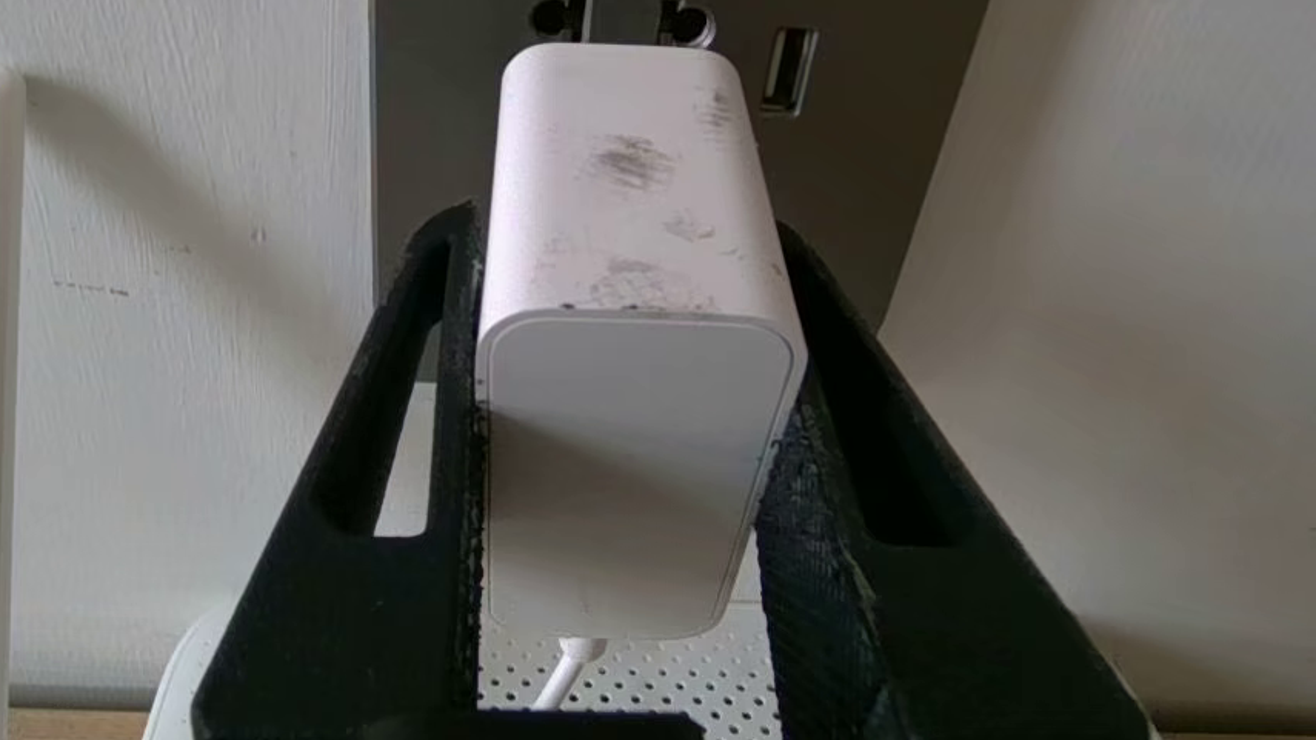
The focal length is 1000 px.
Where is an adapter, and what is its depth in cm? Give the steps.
Location: (634, 331)
Edge pixels: (476, 376), (805, 367)
Span in pixels = sqrt((805 - 476)**2 + (376 - 367)**2) = 329 px
Real span ~ 3.1 cm
Depth = focal length * real span / span in pixels = 1000 * 3.1 / 329 = 9.4 cm
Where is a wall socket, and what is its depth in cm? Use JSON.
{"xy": [887, 117], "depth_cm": 15.0}
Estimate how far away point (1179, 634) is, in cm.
23.2
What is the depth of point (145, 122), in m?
0.157
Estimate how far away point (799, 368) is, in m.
0.096
